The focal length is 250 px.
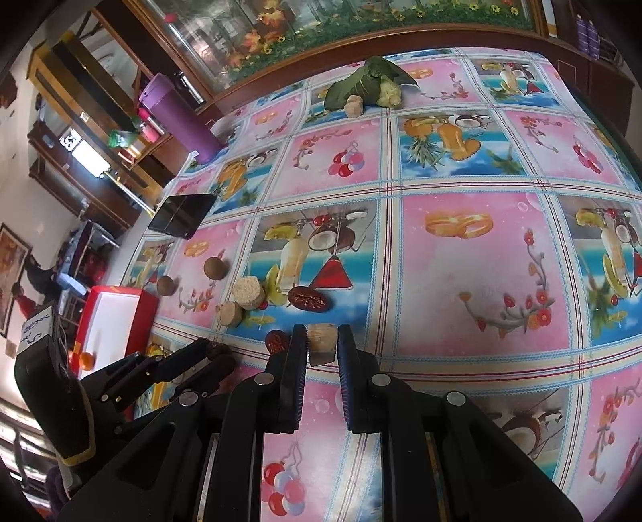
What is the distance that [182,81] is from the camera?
1.024m

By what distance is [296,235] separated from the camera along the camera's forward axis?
22.3 centimetres

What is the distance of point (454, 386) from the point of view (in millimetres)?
117

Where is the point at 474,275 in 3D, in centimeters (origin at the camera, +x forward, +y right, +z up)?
(14.2, 10.3, -0.5)

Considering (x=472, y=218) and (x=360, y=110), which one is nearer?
(x=472, y=218)

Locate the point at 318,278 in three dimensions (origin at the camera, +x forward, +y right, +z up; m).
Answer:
(0.192, 0.000, -0.008)

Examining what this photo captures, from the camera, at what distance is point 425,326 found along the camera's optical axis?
0.142 m

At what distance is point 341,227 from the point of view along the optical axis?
0.675 ft

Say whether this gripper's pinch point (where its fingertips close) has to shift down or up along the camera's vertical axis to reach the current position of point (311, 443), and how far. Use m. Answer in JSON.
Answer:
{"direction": "down", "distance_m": 0.078}

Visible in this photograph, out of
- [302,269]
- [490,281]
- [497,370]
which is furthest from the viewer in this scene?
[302,269]

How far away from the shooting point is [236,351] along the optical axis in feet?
0.625

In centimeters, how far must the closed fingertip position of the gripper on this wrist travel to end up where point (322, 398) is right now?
5.2

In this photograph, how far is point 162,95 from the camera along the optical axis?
0.296 meters

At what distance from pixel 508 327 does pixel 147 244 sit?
1.662 ft

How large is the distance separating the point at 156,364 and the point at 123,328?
0.687ft

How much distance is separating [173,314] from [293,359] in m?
0.230

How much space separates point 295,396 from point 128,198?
4.195 m

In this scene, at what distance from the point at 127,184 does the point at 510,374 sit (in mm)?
2711

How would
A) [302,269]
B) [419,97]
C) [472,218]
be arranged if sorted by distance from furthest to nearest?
[419,97] > [302,269] > [472,218]

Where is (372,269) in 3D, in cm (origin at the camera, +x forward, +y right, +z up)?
(17.6, 3.9, -0.1)

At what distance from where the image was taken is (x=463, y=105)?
22.4 centimetres

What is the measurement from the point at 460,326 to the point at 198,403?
0.144 meters

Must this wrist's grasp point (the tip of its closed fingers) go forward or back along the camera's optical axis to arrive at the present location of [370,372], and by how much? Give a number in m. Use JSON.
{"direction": "back", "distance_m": 0.044}

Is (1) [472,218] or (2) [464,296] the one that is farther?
(1) [472,218]

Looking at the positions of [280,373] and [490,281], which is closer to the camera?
[280,373]

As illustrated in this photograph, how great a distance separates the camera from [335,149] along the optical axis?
26.7cm

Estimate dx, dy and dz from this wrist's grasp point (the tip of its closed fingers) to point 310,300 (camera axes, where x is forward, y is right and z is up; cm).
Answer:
(4.1, -0.7, 1.4)
